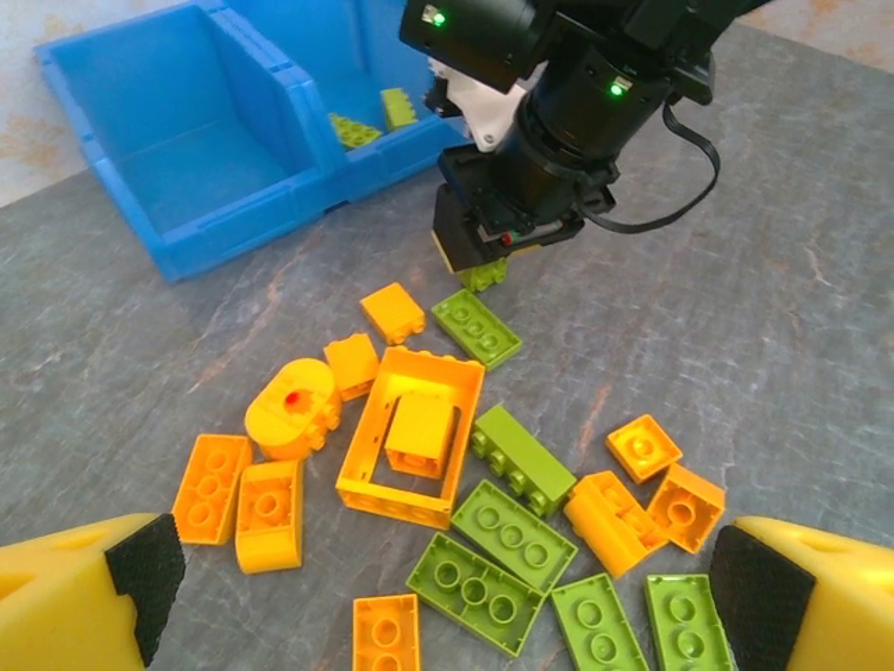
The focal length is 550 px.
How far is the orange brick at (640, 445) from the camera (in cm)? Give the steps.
Real size ≈ 3.2 cm
Edges: (625, 425), (660, 470)
Size in pixels = √((660 - 625)² + (470 - 425)²) = 57 px
Depth = focal length × real size / size in pixels = 550 × 3.2 / 57 = 30.9 cm
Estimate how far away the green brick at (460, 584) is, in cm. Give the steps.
Real size ≈ 6.4 cm
Edges: (421, 560), (531, 627)
Size in pixels = √((531 - 421)² + (627 - 560)²) = 129 px
Depth = focal length × real size / size in pixels = 550 × 6.4 / 129 = 27.3 cm
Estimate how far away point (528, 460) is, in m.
0.31
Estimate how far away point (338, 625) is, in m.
0.29
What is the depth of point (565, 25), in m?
0.23
